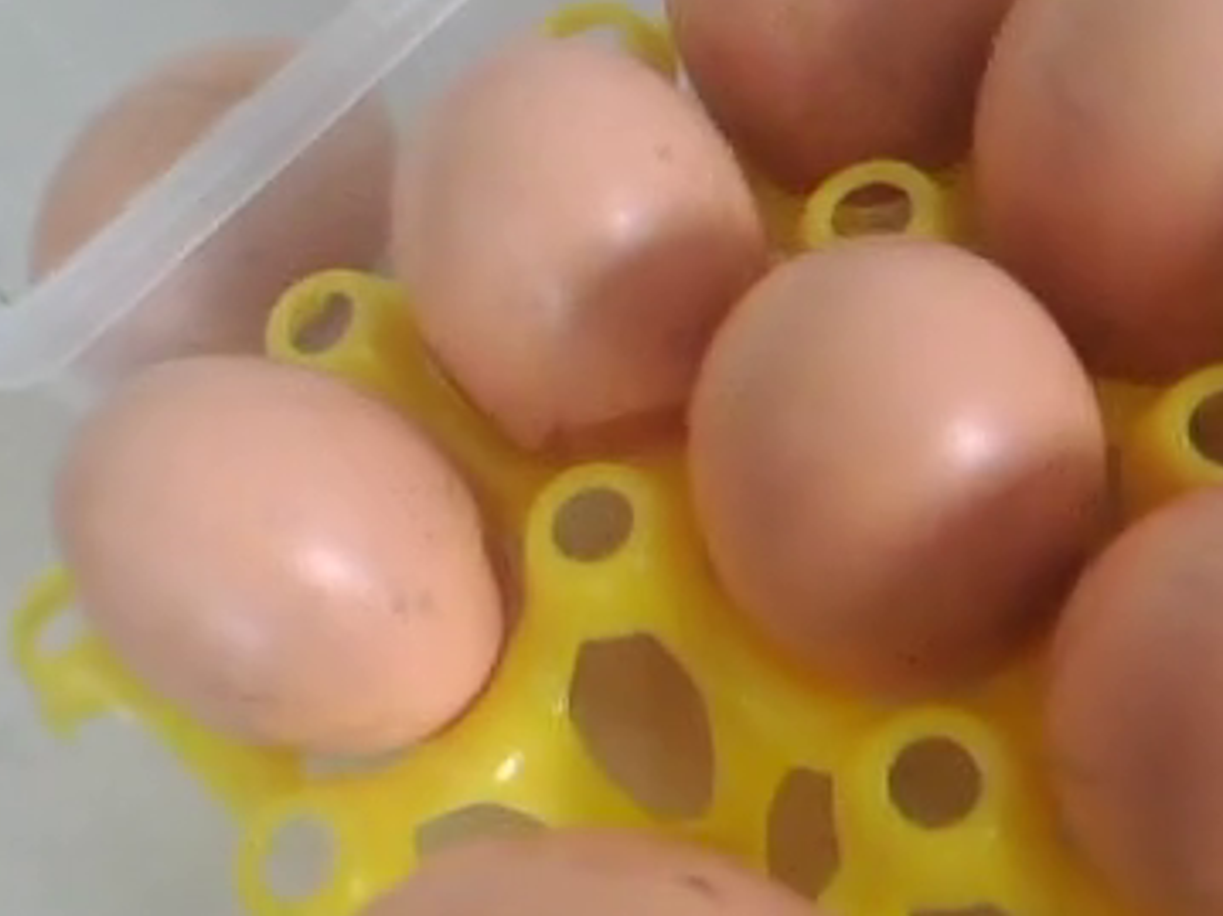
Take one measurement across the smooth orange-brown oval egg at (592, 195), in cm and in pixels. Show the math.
True span ≈ 4.0 cm
Edges: (480, 402), (657, 76)
Apparent span = √((657 - 480)² + (402 - 76)²) = 371 px
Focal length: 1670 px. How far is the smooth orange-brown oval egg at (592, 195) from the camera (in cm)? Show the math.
Distance from the camera = focal length × true span / apparent span = 1670 × 4.0 / 371 = 18.0 cm
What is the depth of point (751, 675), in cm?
17.7
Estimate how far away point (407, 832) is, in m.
0.178
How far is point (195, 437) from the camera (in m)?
0.169
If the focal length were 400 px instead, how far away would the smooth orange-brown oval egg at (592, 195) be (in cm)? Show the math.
Distance from the camera = focal length × true span / apparent span = 400 × 4.0 / 371 = 4.3 cm
